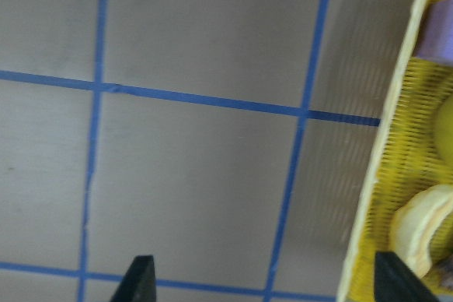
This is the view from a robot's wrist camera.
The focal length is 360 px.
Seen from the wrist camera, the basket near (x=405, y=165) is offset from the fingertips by 19 cm right.
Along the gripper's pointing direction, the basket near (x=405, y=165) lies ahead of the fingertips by 27 cm.
